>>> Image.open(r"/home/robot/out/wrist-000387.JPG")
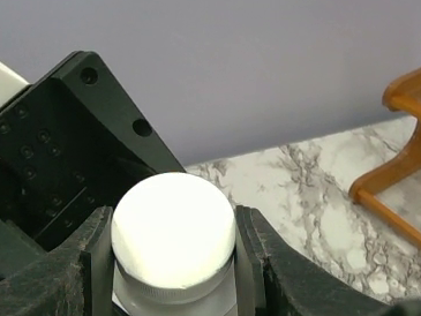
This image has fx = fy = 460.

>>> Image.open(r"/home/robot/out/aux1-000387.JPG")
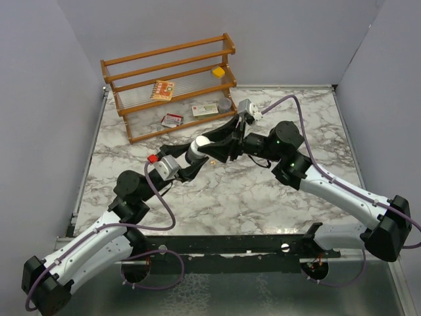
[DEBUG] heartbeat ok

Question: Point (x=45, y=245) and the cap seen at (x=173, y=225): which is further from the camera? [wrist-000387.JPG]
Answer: point (x=45, y=245)

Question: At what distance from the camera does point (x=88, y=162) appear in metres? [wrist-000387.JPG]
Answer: around 0.215 m

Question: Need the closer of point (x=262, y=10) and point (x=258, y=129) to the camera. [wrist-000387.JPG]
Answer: point (x=262, y=10)

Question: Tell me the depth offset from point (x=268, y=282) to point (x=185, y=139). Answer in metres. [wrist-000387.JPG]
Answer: around 0.671 m

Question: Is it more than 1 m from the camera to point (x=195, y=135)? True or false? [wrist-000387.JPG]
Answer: false

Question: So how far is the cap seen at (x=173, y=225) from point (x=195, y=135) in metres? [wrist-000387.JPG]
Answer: around 0.613 m

